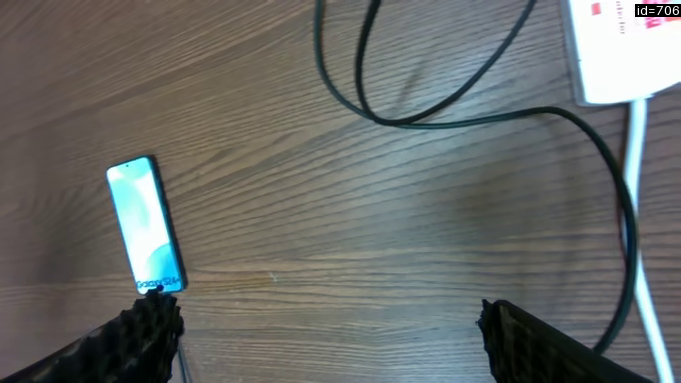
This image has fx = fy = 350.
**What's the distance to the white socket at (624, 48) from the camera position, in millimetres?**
218 millimetres

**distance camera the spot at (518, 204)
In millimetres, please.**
271 millimetres

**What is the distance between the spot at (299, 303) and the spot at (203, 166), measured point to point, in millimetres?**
175 millimetres

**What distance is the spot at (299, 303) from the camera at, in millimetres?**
349 millimetres

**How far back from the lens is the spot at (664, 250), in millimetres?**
243 millimetres

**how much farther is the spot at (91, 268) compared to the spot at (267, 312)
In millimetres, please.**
86 millimetres

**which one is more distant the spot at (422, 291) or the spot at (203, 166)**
The spot at (203, 166)

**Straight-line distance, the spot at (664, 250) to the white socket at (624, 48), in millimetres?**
144 millimetres

